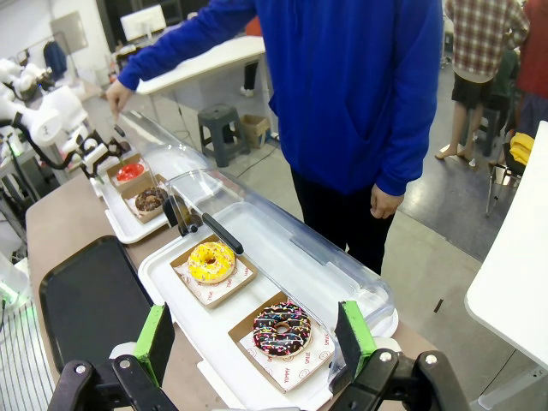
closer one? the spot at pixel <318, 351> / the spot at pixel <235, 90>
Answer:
the spot at pixel <318, 351>
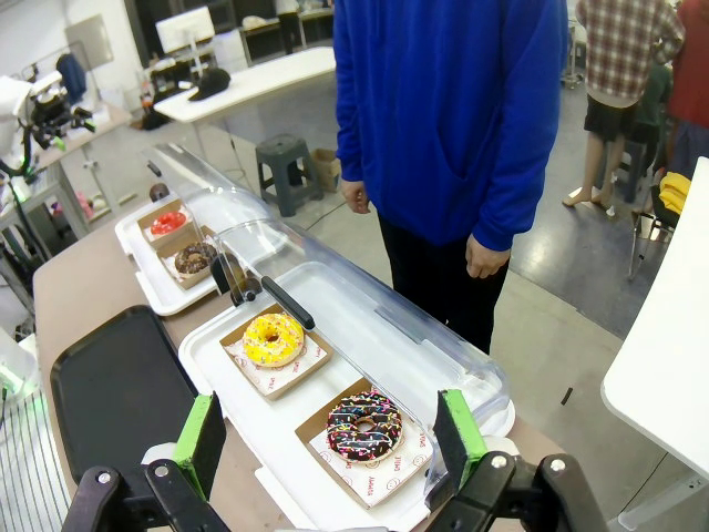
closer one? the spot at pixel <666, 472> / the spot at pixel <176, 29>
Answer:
the spot at pixel <666, 472>
